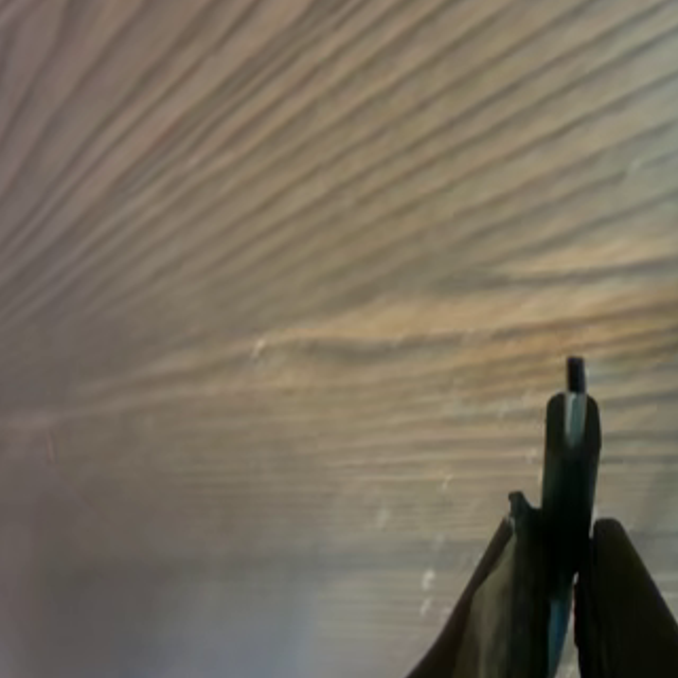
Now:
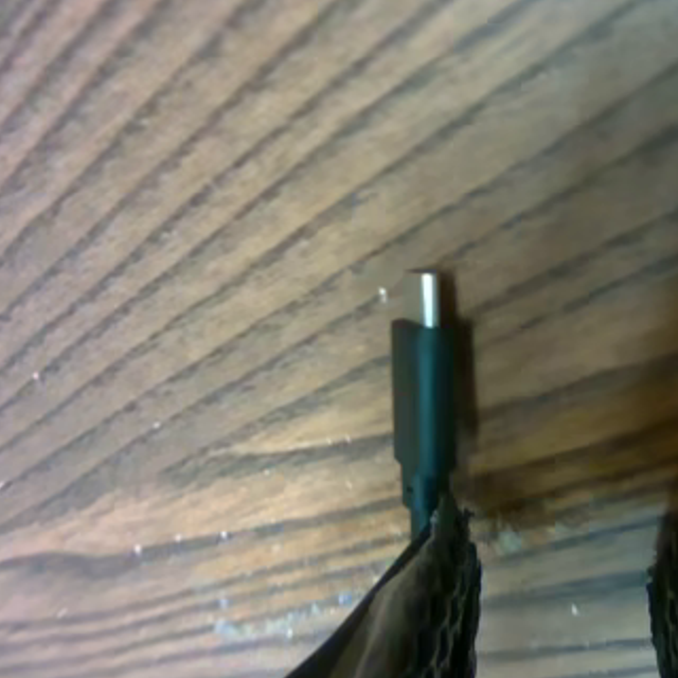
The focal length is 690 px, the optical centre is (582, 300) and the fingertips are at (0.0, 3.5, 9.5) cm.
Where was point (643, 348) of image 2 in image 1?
out of view
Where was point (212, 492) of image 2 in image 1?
[466, 301]
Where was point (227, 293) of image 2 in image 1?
[515, 156]
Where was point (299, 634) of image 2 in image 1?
[510, 412]
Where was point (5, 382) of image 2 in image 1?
[323, 209]
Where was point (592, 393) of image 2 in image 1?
out of view
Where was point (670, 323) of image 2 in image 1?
out of view
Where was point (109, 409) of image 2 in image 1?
[400, 235]
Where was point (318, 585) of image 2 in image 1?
[534, 375]
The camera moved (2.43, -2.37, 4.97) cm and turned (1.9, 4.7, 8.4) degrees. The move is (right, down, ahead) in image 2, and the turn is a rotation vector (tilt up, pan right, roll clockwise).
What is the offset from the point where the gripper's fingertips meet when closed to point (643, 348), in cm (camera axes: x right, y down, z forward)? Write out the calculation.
In image 1: out of view, so can't triangulate
Depth by eye ≈ 9.2 cm
Right of the camera = (x − centre x) × depth ÷ focal length = (643 − 582) × 9.2 ÷ 690 = 0.8 cm
Down from the camera = (y − centre y) × depth ÷ focal length = (348 − 300) × 9.2 ÷ 690 = 0.6 cm
Offset = (right, down, depth) − fingertips = (0.8, 0.6, 9.2) − (0.0, 3.5, 9.5) = (0.8, -2.9, -0.3) cm
If I closed now, would that point be between the fingertips? no
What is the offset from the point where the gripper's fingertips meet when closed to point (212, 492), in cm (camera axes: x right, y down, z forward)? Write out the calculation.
In image 1: (466, 301)
Lens distortion: small
Corrected for the turn = (466, 301) rotated by (-1.9, -4.7, -8.4) degrees = (410, 345)
Disparity in x = 410 − 212 = 198 px
Pixels from centre = 410 − 582 = -172 px
Depth = (focal length × move right − pixels from centre × move ahead) ÷ disparity = (690 × 2.43 − (-172) × 4.97) ÷ 198 = (1676.7 − (-854.84)) ÷ 198 = 2531.54 ÷ 198 = 12.8 cm
Right of the camera = (x − centre x) × depth ÷ focal length = (212 − 582) × 12.8 ÷ 690 = -6.9 cm
Down from the camera = (y − centre y) × depth ÷ focal length = (492 − 300) × 12.8 ÷ 690 = 3.6 cm
Offset = (right, down, depth) − fingertips = (-6.9, 3.6, 12.8) − (0.0, 3.5, 9.5) = (-6.9, 0.1, 3.3) cm
If I closed now, would that point be between the fingertips? no
